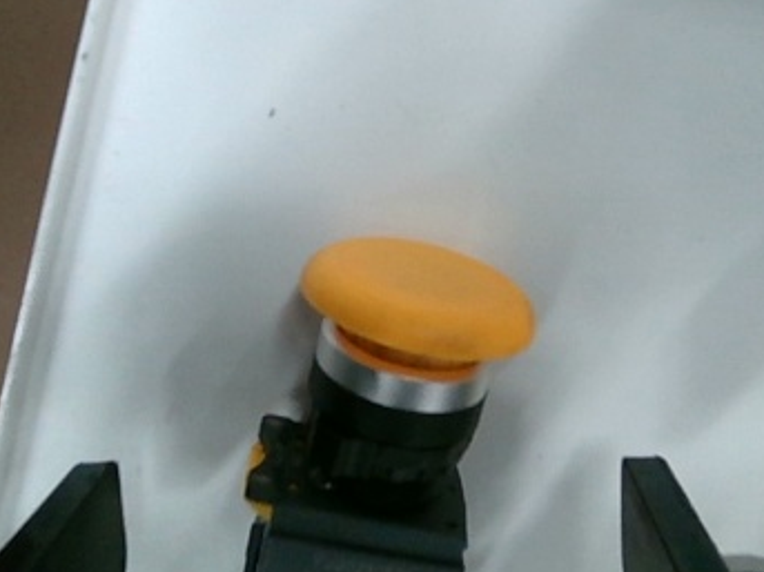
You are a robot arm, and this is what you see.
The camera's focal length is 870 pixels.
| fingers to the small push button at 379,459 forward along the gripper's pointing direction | 0.029 m |
